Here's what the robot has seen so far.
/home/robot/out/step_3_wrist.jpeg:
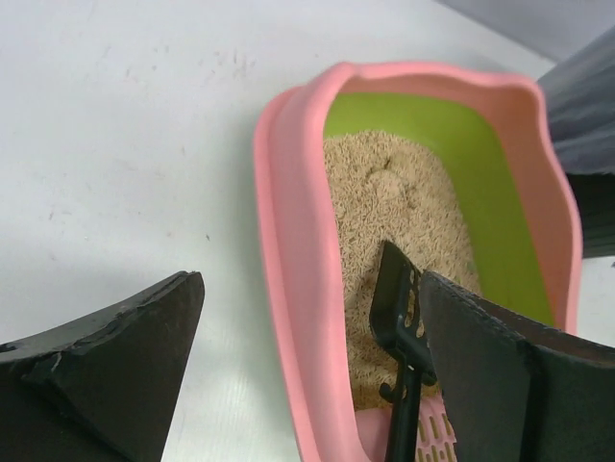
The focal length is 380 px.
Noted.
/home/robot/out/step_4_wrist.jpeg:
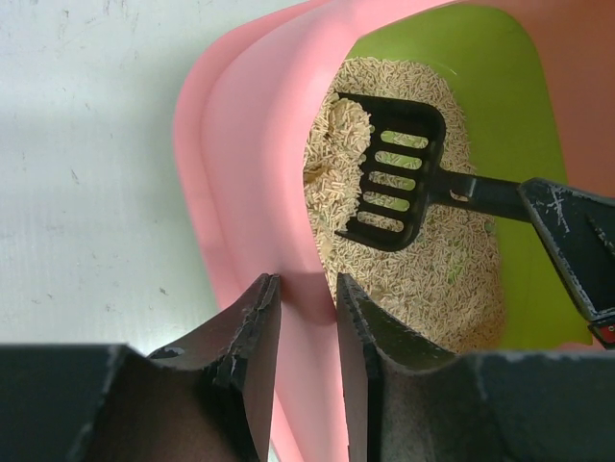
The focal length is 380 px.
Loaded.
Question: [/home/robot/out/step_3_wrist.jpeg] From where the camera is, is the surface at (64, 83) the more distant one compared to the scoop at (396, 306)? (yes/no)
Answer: Yes.

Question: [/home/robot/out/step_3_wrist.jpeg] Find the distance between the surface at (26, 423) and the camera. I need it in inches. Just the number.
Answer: 2.4

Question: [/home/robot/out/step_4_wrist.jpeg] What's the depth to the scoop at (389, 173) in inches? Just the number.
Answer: 10.4

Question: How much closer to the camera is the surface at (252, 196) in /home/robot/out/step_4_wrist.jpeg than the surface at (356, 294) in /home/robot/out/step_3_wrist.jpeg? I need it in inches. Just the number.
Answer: 8.3

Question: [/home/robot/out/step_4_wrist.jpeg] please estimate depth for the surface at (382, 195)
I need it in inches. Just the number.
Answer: 10.7

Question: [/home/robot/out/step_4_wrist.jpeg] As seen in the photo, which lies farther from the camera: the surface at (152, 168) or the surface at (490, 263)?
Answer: surface at (490, 263)

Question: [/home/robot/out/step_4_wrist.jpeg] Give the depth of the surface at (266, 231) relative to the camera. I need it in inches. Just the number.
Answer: 5.8

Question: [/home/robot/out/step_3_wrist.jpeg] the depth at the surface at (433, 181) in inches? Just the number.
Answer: 17.5

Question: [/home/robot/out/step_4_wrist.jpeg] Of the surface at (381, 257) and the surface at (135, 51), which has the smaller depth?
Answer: surface at (135, 51)

